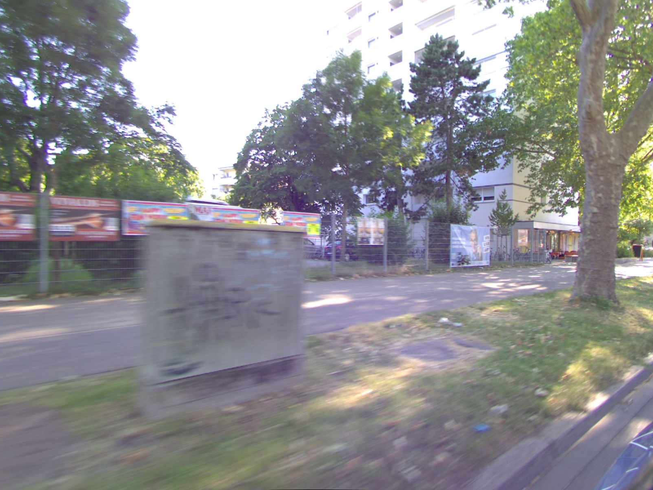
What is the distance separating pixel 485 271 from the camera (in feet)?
53.4

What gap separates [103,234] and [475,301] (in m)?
7.67

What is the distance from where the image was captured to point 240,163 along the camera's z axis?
34726 mm

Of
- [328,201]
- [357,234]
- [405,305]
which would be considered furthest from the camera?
[328,201]

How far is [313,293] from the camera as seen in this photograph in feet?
28.9

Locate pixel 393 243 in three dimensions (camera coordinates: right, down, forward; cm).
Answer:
(304, -4, 1846)

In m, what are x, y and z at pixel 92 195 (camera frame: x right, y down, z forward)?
(-5.36, -1.10, 9.17)

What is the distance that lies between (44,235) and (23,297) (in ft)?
3.75

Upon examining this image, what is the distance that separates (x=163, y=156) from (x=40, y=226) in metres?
20.6

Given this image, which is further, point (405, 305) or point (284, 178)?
point (284, 178)

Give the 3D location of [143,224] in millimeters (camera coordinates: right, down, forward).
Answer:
(-3972, -424, 8729)

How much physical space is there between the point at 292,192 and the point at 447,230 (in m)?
19.6

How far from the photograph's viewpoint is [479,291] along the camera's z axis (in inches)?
398

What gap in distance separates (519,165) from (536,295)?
28814mm

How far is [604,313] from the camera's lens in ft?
23.8

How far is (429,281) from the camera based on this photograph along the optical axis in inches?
475

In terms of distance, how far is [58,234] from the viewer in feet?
25.2

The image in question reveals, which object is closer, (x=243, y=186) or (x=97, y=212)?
(x=97, y=212)

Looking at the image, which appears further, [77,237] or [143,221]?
[143,221]

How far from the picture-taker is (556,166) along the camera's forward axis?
89.6 ft

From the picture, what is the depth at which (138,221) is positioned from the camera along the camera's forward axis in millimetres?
8645

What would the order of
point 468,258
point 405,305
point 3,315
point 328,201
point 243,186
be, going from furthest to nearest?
point 328,201
point 243,186
point 468,258
point 405,305
point 3,315

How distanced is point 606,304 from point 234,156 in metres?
32.7
